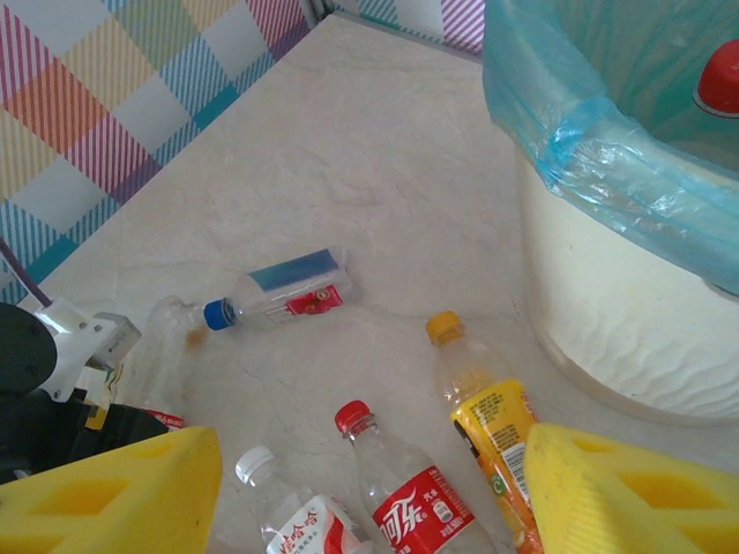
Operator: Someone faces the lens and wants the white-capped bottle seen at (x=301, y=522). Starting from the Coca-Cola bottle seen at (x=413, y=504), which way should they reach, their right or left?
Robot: right
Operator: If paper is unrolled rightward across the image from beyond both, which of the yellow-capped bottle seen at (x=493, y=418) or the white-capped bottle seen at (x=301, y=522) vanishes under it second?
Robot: the yellow-capped bottle
